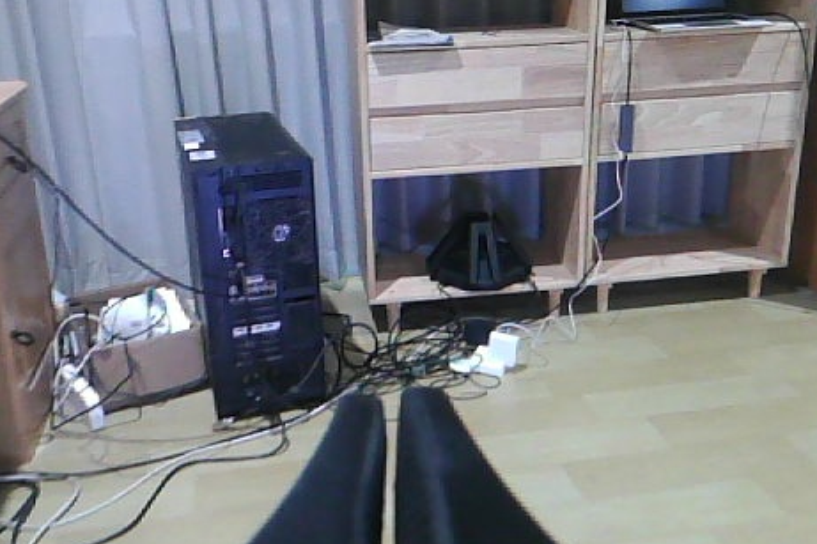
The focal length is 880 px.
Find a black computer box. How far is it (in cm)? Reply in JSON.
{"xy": [254, 261], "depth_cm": 185.5}
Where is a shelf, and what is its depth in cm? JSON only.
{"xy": [482, 110], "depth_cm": 216.6}
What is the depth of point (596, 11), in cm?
213.9
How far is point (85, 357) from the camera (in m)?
2.01
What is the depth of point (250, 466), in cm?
179.1
